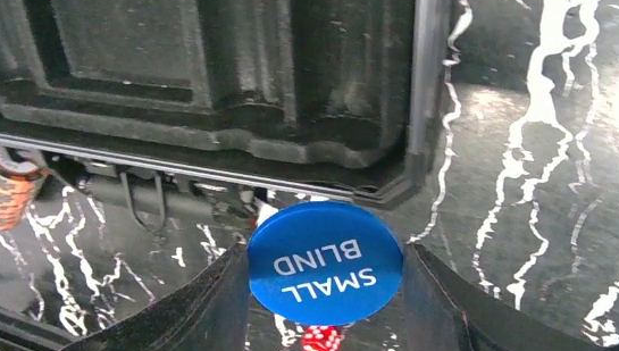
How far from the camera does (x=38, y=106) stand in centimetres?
26.1

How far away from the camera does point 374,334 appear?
0.987 ft

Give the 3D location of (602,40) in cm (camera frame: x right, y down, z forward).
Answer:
(11.1, -5.1, 18.1)

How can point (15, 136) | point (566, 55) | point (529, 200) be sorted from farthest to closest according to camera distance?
1. point (15, 136)
2. point (529, 200)
3. point (566, 55)

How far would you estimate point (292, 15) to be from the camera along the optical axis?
0.198 m

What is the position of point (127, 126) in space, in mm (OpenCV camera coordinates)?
(-86, -23, 240)

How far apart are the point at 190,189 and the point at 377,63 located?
0.130m

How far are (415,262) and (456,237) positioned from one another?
135mm

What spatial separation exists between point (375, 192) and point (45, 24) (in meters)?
0.199

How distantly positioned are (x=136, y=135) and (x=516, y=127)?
0.174 meters

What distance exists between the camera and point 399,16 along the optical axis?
17.1 centimetres

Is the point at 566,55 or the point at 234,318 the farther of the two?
the point at 566,55

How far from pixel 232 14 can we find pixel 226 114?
0.045 m

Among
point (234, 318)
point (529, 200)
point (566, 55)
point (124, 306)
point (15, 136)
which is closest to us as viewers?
point (234, 318)

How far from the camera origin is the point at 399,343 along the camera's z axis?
0.296 meters

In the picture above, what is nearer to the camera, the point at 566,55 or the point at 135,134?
the point at 566,55

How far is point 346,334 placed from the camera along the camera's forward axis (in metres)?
0.310

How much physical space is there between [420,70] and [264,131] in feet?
0.263

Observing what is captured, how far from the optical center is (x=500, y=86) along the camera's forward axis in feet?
0.669

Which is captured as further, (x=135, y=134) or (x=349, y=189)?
(x=135, y=134)

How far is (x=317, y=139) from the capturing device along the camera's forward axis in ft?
0.687

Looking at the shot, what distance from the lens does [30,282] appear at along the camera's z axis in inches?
17.06

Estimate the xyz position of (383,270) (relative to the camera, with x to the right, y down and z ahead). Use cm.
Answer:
(2.2, 2.9, 14.8)
